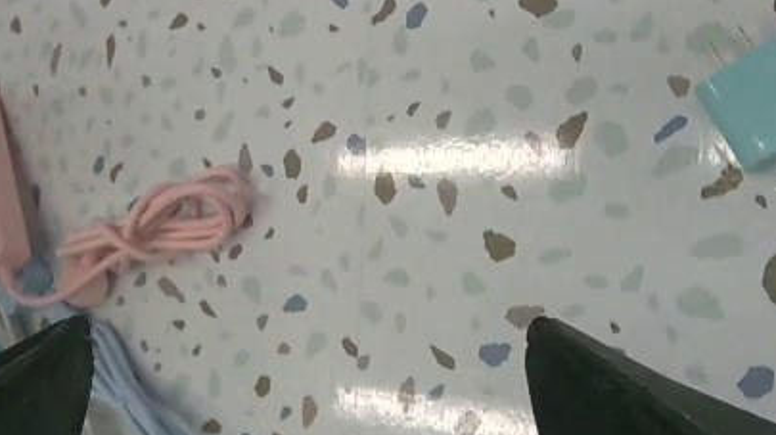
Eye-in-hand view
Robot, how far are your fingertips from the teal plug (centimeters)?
24.8 centimeters.
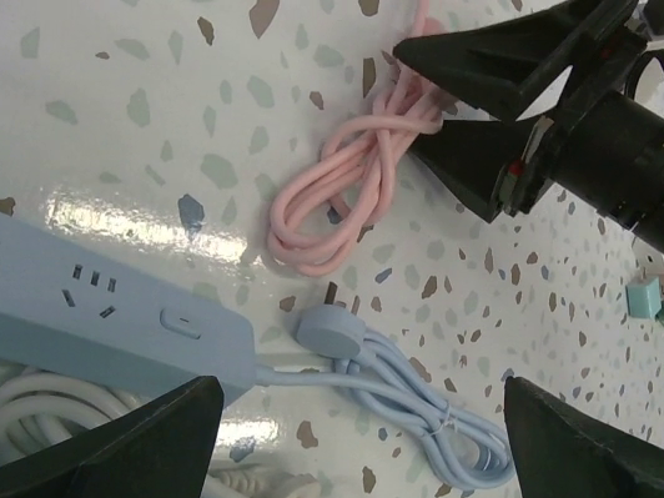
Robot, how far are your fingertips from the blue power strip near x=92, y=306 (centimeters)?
10.7 centimeters.
